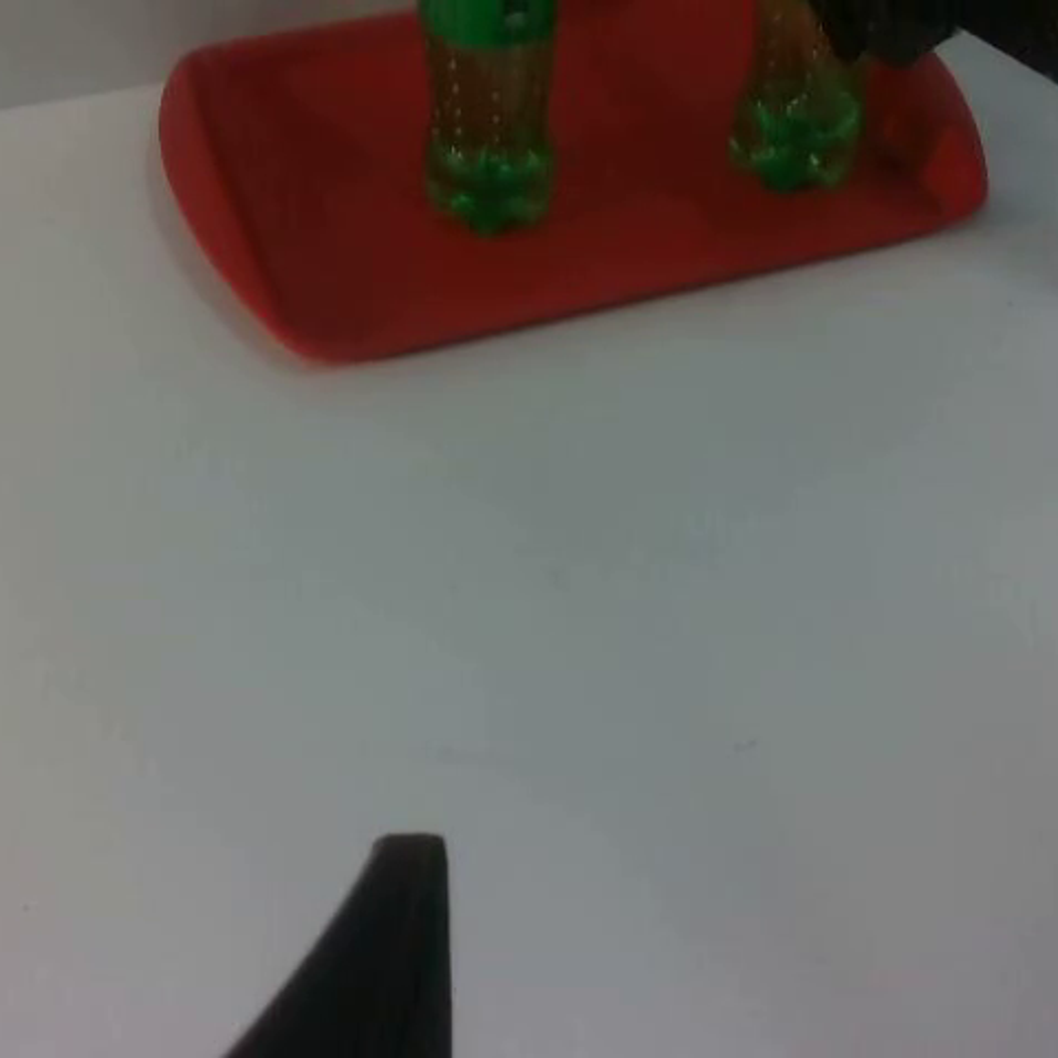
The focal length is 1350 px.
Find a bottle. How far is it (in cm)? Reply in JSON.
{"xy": [486, 45], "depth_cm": 56.0}
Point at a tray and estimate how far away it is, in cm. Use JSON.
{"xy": [289, 131], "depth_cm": 68.6}
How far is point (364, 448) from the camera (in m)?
0.55
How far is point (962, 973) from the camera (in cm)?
41.2
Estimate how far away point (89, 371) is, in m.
0.58
